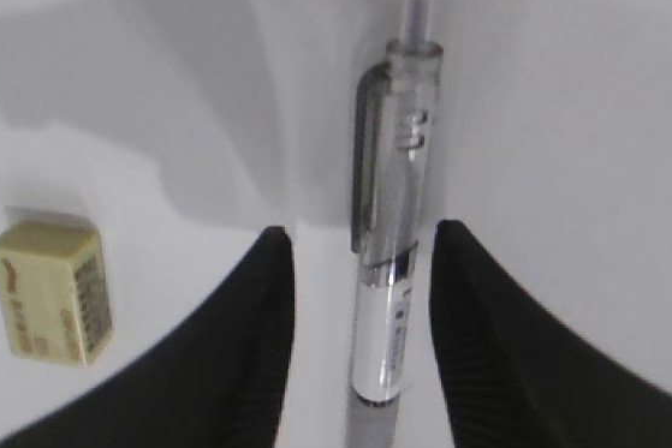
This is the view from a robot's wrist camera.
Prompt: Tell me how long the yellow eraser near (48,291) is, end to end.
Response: 3.4 cm

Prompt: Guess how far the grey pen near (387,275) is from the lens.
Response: 12.6 cm

